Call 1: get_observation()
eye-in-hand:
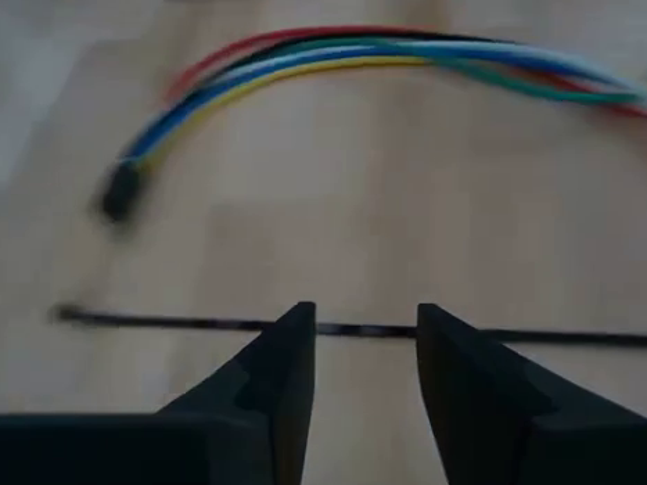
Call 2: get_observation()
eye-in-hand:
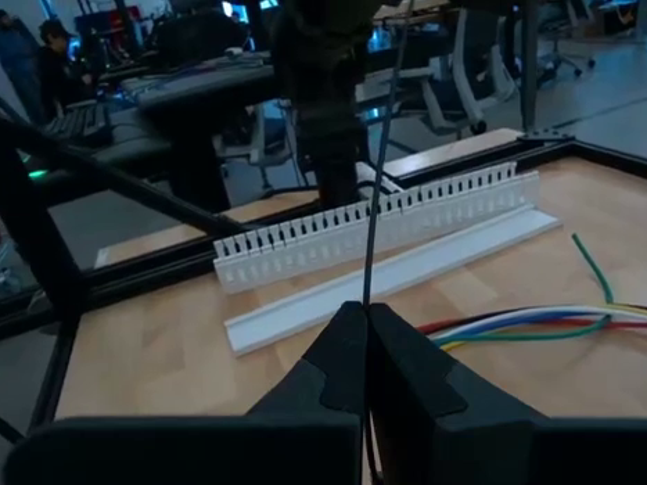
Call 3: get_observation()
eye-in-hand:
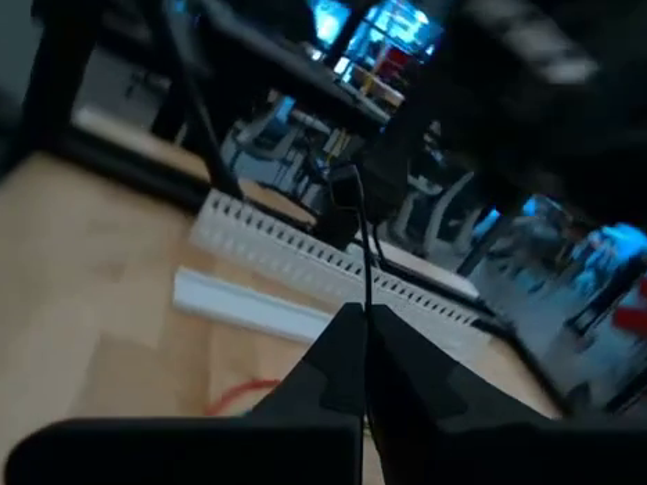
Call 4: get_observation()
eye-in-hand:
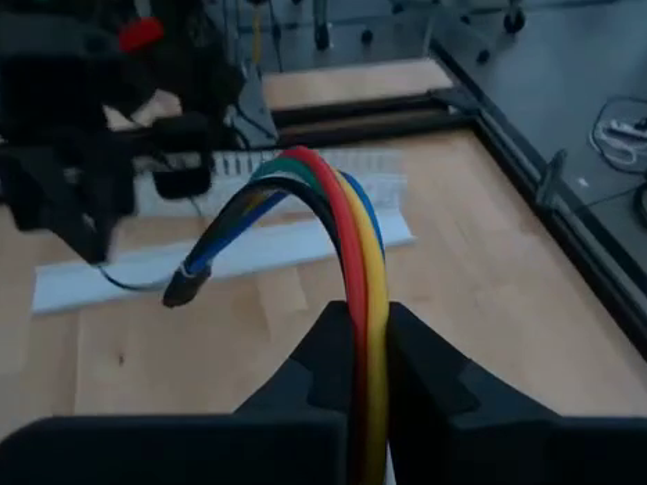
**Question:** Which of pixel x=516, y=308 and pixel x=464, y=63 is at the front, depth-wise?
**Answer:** Pixel x=516, y=308.

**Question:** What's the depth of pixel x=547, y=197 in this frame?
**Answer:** 53.8 centimeters.

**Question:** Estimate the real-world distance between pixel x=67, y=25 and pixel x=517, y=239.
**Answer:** 47.3 centimeters.

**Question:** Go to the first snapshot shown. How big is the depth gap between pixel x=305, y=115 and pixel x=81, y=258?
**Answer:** 3.7 centimeters.

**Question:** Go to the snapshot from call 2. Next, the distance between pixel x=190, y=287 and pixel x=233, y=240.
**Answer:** 8.3 centimeters.

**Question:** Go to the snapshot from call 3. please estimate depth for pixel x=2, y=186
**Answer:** 40.1 centimeters.

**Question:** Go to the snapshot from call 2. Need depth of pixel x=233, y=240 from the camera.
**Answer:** 54.1 centimeters.

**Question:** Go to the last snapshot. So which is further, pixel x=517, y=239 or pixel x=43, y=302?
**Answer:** Pixel x=517, y=239.

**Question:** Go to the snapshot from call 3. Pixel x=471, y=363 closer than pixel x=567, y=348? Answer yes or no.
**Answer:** Yes.

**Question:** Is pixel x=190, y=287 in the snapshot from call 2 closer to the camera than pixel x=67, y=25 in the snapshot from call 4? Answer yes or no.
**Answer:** No.

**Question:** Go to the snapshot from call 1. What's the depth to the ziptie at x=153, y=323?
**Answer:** 21.1 centimeters.

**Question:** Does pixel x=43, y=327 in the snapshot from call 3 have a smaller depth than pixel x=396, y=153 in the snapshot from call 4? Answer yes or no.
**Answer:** Yes.

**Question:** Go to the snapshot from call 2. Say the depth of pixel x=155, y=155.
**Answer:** 89.8 centimeters.

